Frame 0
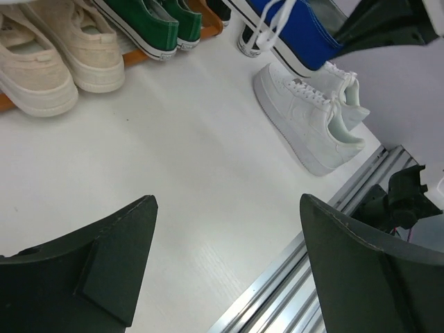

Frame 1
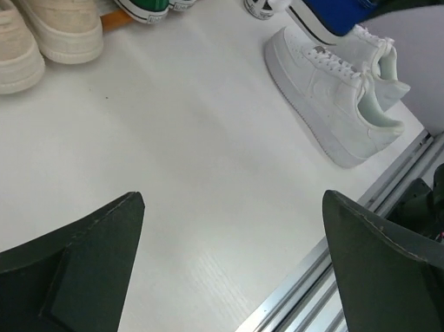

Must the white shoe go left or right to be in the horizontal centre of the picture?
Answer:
left
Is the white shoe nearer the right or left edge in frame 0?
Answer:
right
